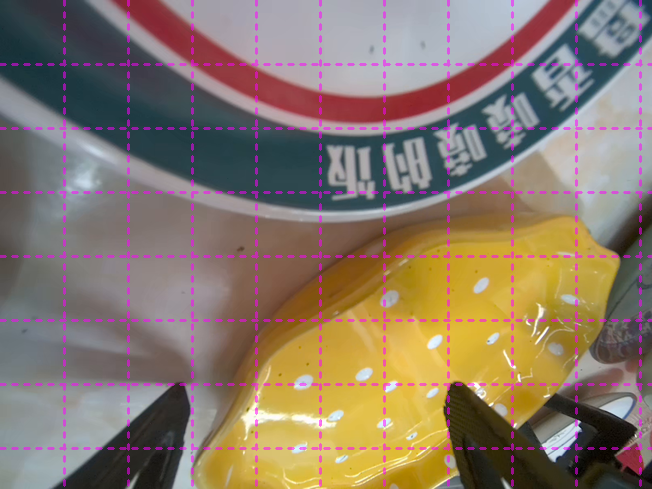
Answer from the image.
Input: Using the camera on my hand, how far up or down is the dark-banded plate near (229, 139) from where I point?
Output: up by 7.9 centimetres
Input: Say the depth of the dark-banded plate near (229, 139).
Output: 5.6 centimetres
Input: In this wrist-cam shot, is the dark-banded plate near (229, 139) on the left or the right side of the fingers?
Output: left
